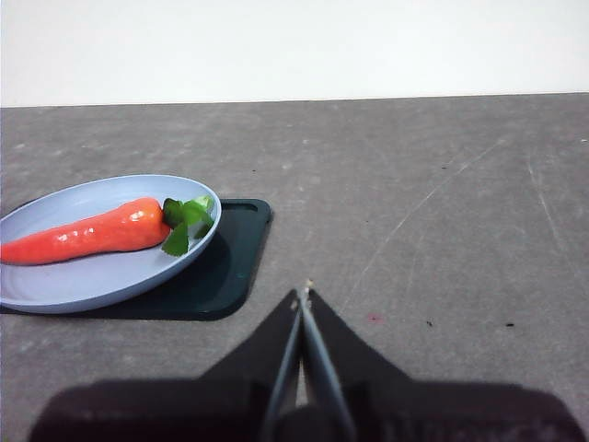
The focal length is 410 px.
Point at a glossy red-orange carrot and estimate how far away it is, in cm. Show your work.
Position in the image: (133, 226)
Endpoints: (20, 264), (163, 216)
Span in pixels = sqrt((163 - 20)^2 + (264 - 216)^2) = 151 px
True span: about 11.9 cm
Depth = focal length * true span / span in pixels = 410 * 11.9 / 151 = 32.3 cm
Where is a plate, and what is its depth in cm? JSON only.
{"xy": [95, 281], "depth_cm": 32.6}
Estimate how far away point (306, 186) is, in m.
0.465
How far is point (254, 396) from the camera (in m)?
0.062
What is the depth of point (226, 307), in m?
0.298
